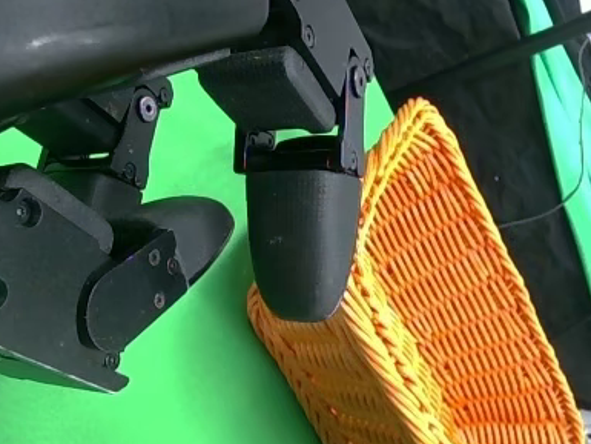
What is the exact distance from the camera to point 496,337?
1.403 feet

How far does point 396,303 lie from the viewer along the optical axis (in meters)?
0.423

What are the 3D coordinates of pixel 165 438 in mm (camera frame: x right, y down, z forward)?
(-53, 88, 245)

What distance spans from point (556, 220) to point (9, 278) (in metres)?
0.843

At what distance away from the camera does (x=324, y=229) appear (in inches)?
5.01

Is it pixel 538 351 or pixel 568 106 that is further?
pixel 568 106

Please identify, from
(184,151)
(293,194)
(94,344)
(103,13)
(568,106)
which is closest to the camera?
(103,13)

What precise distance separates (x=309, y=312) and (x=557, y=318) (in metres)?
0.869

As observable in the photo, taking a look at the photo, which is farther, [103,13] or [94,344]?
[94,344]

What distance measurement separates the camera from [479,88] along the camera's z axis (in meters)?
0.782

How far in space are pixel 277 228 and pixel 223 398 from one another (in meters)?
0.172

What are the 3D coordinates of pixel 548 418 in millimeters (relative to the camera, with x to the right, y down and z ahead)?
(181, 140, 435)

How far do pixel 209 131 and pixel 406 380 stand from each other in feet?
0.538

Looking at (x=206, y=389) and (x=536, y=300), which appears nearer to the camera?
(x=206, y=389)

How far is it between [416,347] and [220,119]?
218mm

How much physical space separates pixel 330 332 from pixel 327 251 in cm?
14.1

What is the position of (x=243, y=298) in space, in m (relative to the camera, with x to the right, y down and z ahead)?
(-0.027, 0.039, 0.311)

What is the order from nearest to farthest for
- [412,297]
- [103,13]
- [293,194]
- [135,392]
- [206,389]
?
[103,13], [293,194], [135,392], [206,389], [412,297]

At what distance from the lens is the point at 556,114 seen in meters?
0.786

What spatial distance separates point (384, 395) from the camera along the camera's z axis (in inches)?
9.80

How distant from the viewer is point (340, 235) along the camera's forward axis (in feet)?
0.426

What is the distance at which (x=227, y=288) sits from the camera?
30.3 cm

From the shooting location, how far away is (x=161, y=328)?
260mm
